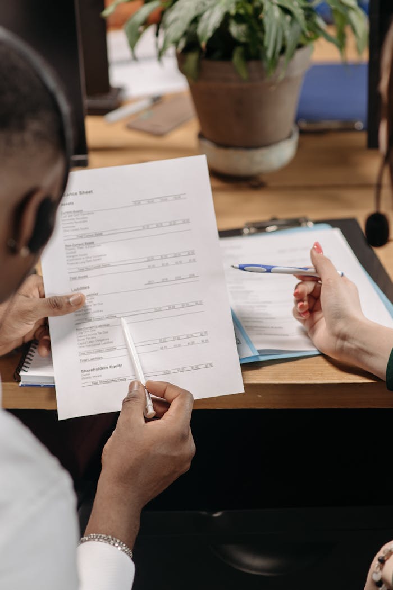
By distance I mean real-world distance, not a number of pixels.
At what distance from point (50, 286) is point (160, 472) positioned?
0.93 ft

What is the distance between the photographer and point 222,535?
0.90 meters

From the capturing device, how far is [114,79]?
1814 mm

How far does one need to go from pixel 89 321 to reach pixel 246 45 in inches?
25.7

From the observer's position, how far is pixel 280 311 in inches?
35.6

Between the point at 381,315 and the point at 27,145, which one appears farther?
the point at 381,315

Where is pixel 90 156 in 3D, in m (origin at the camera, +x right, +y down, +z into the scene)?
(-0.24, -0.32, 1.38)

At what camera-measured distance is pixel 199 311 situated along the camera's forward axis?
81 cm

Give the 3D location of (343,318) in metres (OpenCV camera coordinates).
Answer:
(0.20, 0.03, 0.82)

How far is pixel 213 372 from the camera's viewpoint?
785 millimetres

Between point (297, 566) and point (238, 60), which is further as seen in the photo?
point (238, 60)

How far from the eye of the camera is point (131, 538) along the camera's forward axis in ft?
2.25

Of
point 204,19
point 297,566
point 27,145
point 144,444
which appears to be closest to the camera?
point 27,145

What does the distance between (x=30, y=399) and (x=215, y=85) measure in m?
0.71

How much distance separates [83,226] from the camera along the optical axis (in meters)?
0.83

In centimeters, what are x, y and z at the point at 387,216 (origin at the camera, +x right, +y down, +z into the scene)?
(35, -14, 111)

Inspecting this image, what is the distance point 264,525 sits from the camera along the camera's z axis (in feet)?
2.97

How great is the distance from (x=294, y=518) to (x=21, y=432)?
1.87 ft

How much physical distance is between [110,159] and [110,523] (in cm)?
90

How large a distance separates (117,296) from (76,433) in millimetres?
393

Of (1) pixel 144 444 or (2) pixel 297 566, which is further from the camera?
(2) pixel 297 566

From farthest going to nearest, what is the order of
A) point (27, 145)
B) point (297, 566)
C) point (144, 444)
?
point (297, 566) > point (144, 444) > point (27, 145)

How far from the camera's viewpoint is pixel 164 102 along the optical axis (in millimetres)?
1662
